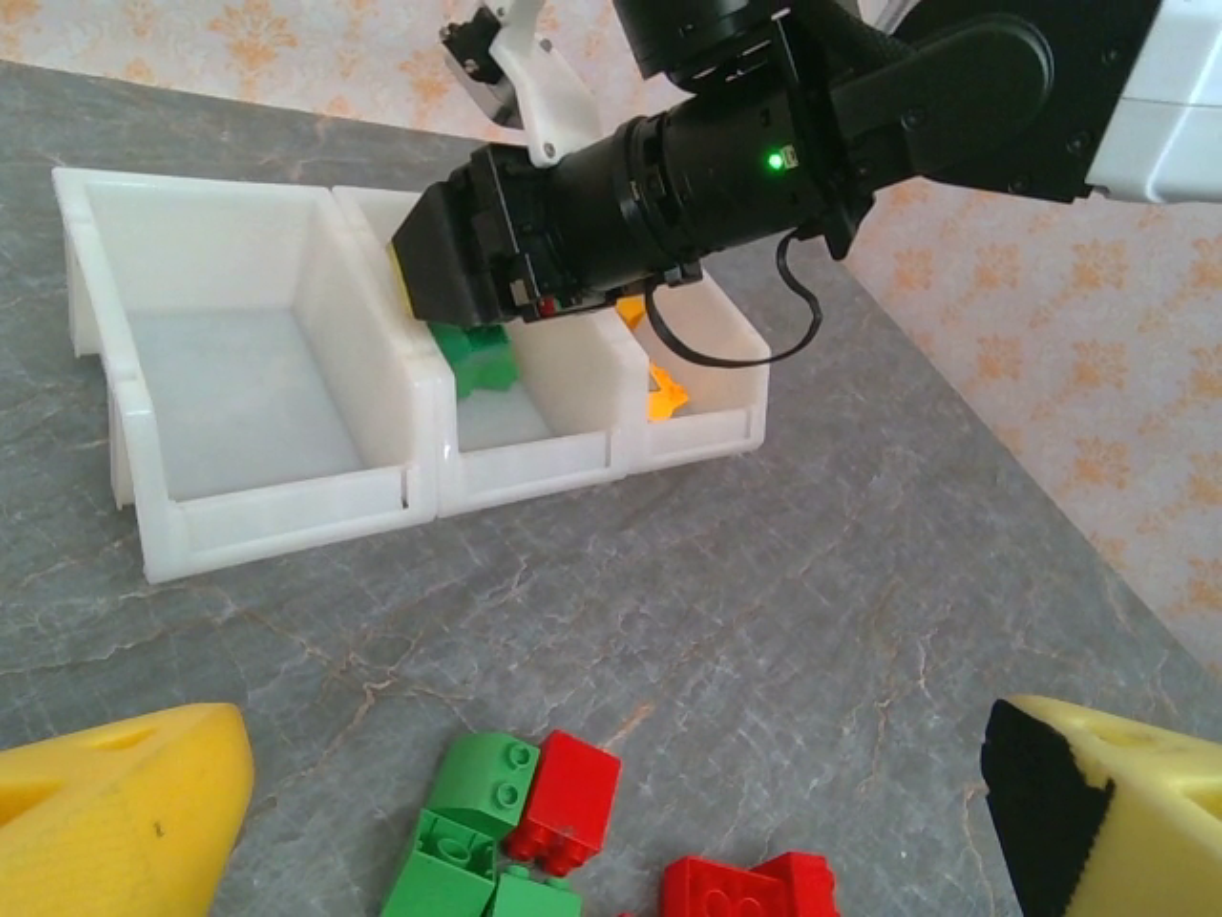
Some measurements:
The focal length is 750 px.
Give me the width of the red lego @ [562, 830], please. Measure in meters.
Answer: 0.033 m
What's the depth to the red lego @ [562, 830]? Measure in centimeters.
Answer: 28.1 cm
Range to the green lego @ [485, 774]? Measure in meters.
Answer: 0.286 m
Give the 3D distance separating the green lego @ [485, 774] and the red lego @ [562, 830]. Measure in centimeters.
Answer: 3.5 cm
